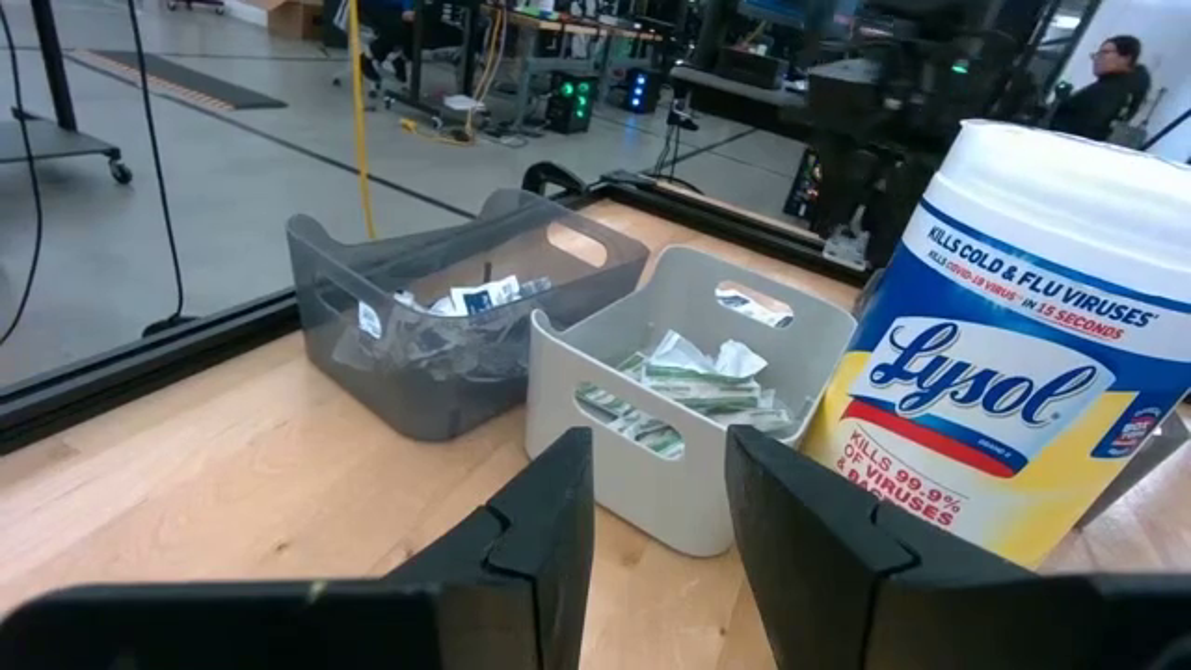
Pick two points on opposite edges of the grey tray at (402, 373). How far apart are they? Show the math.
Actual span ≈ 18.8 cm
Edges: (304, 336), (619, 296)
Span in pixels = √((619 − 304)² + (336 − 296)²) = 318 px
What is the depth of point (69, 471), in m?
0.250
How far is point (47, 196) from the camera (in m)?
2.014
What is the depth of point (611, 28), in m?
3.686
